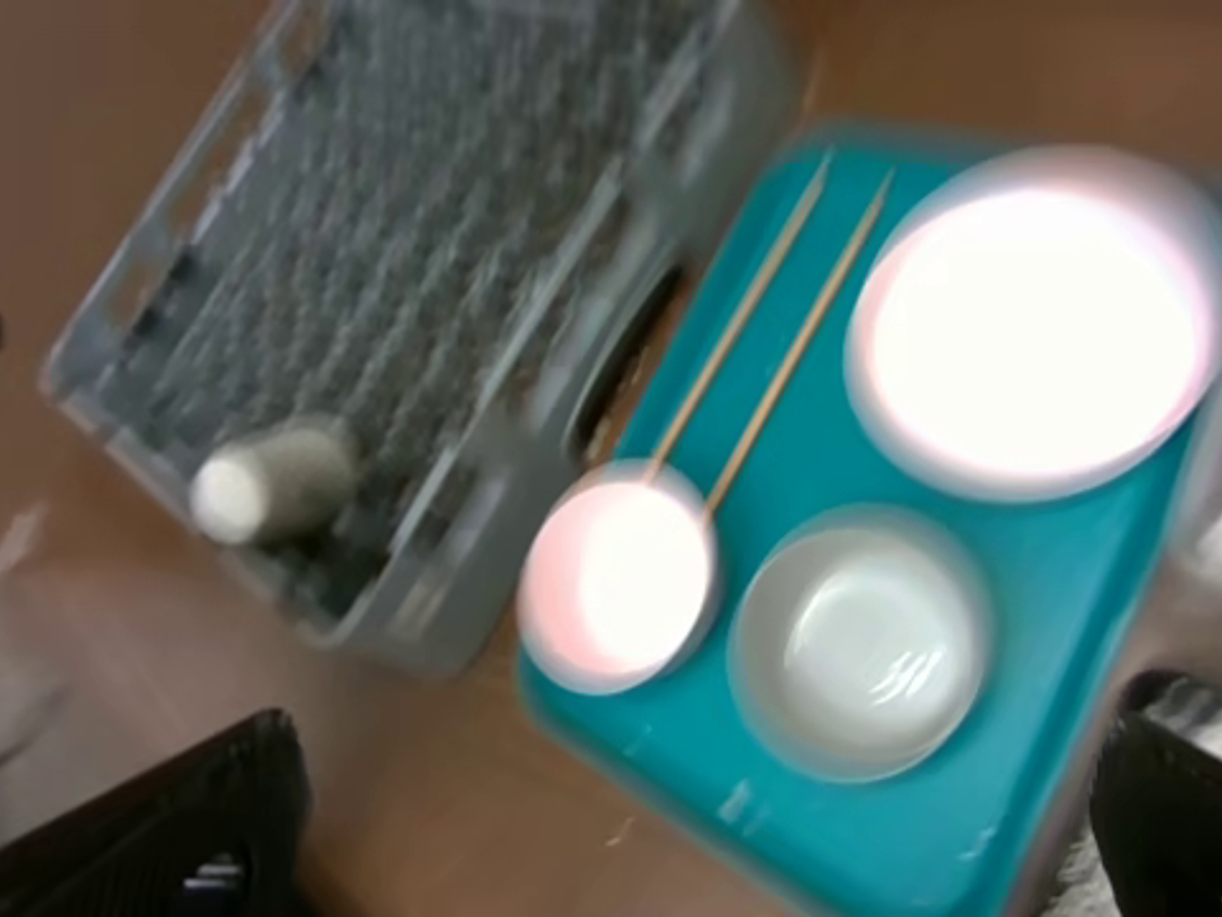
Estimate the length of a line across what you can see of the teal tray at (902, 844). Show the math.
Real size: about 30.9 cm
Edge pixels: (640, 405), (1128, 624)
Apparent size = sqrt((1128 - 640)^2 + (624 - 405)^2) = 535 px
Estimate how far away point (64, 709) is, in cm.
71.2
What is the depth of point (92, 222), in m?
0.779
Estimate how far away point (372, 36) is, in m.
0.773
